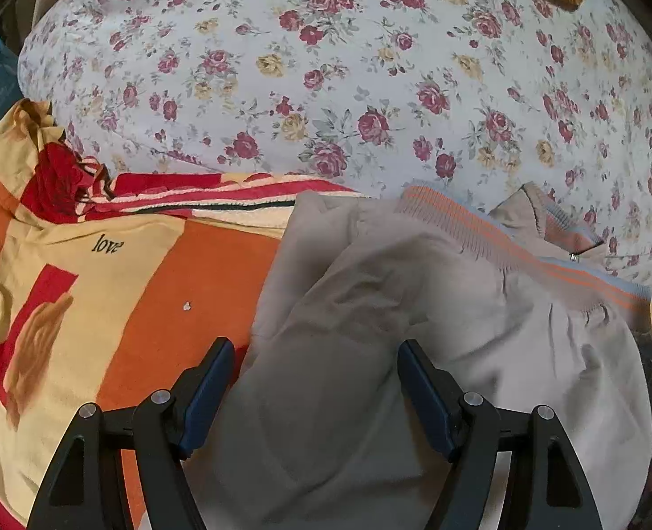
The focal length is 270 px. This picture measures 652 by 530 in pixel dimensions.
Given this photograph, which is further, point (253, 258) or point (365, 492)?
point (253, 258)

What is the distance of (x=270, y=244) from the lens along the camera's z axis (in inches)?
8.23

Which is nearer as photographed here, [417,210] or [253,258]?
[417,210]

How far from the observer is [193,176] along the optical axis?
237 mm

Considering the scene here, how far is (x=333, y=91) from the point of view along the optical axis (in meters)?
0.194

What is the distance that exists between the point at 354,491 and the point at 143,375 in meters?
0.131

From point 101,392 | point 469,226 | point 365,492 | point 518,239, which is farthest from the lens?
point 518,239

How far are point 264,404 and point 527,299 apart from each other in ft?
0.514

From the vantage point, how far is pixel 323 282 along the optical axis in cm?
13.0

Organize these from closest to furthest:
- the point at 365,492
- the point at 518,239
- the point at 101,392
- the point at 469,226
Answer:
the point at 365,492 < the point at 101,392 < the point at 469,226 < the point at 518,239

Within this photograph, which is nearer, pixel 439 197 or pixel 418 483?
pixel 418 483

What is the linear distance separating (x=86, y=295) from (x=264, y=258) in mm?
151

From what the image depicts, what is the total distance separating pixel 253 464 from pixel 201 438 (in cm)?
2.6

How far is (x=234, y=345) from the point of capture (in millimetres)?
150

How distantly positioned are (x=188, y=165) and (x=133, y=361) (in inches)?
7.47

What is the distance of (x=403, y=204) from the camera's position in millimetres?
178

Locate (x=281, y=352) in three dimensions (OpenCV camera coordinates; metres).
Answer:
(-0.018, 0.036, 0.107)

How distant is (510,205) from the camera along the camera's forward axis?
194mm

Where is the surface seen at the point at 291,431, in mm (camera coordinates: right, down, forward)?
(-12, 61, 87)

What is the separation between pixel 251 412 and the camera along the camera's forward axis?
91 mm

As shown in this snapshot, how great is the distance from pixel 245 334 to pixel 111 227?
0.611 feet

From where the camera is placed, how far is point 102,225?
0.681 ft

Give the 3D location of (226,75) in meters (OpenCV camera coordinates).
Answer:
(-0.088, -0.175, 0.195)
